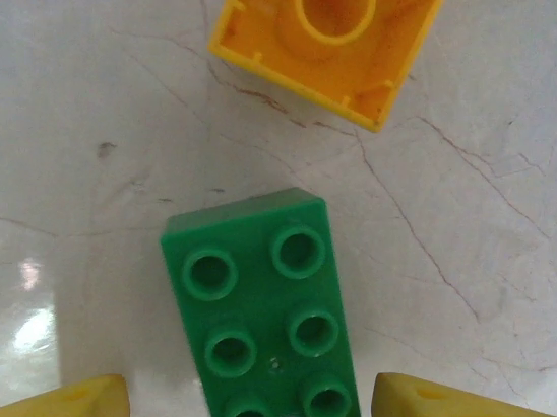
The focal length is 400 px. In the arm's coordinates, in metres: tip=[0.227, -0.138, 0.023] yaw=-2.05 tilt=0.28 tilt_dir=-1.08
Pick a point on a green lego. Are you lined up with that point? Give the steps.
Green lego: at (262, 335)
Where the gripper would land: (249, 395)
Error right in the image ≈ 0.001 m
Error up in the image ≈ 0.021 m
Image right, in the arm's axes = (cos(yaw), sin(yaw)) = (cos(-2.05), sin(-2.05)) = (-0.461, -0.887)
Image up, in the arm's axes = (-sin(yaw), cos(yaw)) = (0.887, -0.461)
Move = error right × image right + error up × image up = 0.001 × (-0.461, -0.887) + 0.021 × (0.887, -0.461) = (0.018, -0.011) m
New position = tip + move = (0.227, -0.138) + (0.018, -0.011) = (0.245, -0.149) m
Length of the move = √(0.018² + (-0.011)²) = 0.021 m
Lined up (within 0.02 m)? 0.021 ≥ 0.02, so no
